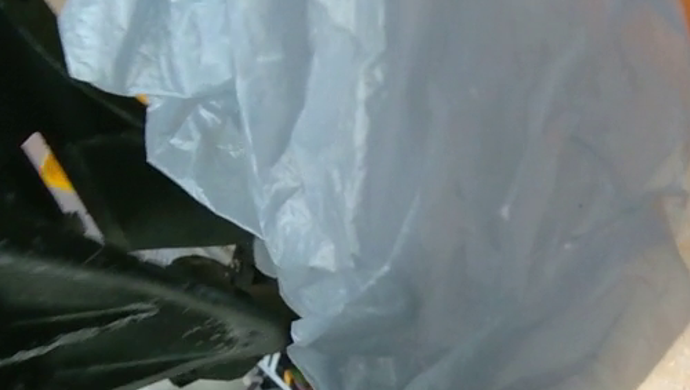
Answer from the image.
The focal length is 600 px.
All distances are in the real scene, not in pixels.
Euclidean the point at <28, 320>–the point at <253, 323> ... 6 cm.
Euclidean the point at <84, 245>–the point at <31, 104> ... 7 cm.
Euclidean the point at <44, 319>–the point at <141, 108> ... 8 cm.
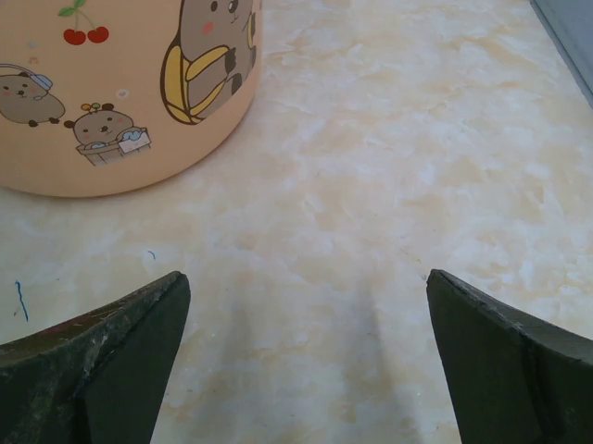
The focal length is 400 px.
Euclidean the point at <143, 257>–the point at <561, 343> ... 20 cm.
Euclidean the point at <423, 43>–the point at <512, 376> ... 31 cm.
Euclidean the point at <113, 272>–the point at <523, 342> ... 20 cm.
